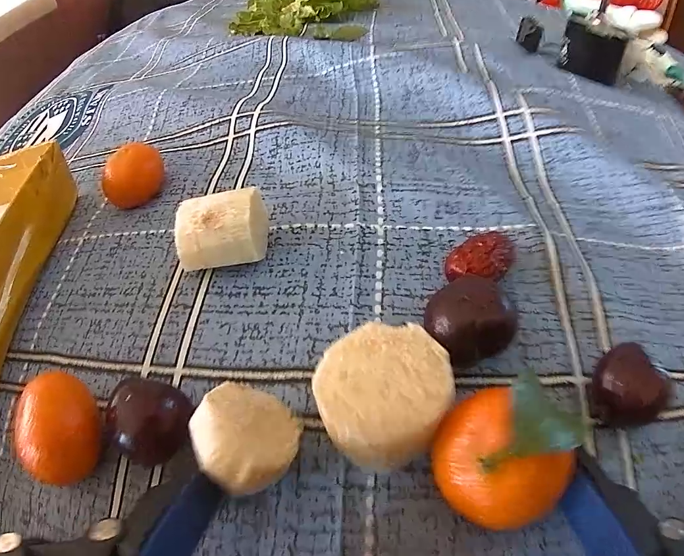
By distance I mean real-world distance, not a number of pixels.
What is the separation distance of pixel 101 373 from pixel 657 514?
0.20m

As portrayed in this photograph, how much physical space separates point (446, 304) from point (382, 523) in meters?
0.07

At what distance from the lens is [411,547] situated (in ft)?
0.30

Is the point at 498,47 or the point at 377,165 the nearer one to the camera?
the point at 377,165

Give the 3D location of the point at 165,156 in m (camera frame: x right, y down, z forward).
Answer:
(-0.106, -0.074, 0.218)

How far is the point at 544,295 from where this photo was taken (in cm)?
14.0

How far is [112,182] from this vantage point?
0.575ft

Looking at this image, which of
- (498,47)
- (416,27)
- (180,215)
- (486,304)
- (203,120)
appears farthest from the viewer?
(416,27)

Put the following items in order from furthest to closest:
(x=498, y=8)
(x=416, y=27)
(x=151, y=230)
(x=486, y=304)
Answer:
(x=498, y=8) > (x=416, y=27) > (x=151, y=230) > (x=486, y=304)

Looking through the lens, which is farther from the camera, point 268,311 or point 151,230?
point 151,230

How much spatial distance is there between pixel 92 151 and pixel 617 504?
33.3 cm

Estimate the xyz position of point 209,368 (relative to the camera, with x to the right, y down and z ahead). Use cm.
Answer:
(-4.6, 3.0, 13.2)

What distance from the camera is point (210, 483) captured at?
8.9 centimetres

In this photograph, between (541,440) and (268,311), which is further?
(268,311)

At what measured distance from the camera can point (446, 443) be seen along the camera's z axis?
85 millimetres

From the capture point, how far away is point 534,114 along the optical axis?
19.1 cm

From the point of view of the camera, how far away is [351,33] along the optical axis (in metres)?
0.32

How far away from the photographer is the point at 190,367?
0.13 metres

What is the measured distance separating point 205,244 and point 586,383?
0.14 meters

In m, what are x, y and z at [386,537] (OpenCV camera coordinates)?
(0.010, 0.070, 0.094)

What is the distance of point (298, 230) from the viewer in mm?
169

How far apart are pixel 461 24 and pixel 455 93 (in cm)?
21.9

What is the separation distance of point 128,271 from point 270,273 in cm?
6.8
